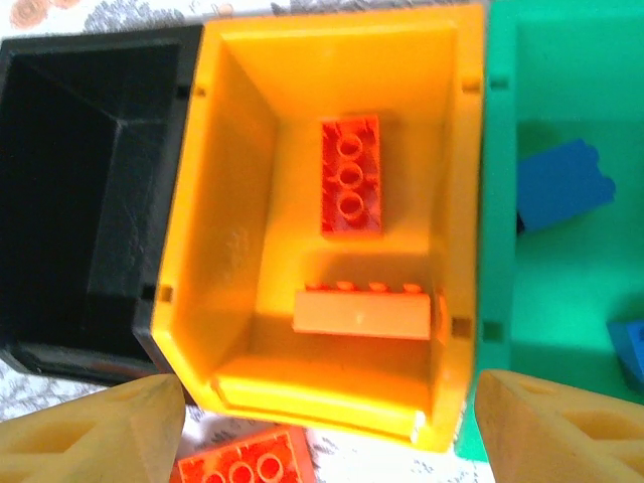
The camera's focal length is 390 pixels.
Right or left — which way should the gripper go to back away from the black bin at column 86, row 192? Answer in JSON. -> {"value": "right"}
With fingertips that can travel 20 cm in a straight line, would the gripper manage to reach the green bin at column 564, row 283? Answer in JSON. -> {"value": true}
